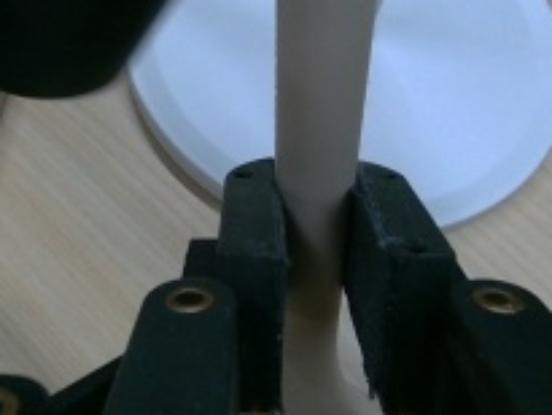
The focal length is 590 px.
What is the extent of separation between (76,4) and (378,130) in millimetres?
182

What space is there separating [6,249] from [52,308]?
0.098 feet

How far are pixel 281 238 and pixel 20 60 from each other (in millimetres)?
49

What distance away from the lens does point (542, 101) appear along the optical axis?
0.871ft

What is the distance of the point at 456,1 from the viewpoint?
0.929 ft

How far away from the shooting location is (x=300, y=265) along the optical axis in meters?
0.103

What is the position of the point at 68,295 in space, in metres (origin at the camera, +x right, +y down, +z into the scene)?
(-0.076, 0.032, 0.216)

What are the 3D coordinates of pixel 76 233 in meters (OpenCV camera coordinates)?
(-0.077, 0.010, 0.225)

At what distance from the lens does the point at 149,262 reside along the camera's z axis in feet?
0.736

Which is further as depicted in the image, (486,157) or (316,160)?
(486,157)

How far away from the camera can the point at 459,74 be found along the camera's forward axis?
0.266m

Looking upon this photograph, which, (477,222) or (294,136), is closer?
(294,136)

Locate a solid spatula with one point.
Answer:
[324,12]

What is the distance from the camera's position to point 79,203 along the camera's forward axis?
230mm

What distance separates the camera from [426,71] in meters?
0.264

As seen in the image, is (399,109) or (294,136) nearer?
(294,136)

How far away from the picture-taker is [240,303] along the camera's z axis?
0.252 ft
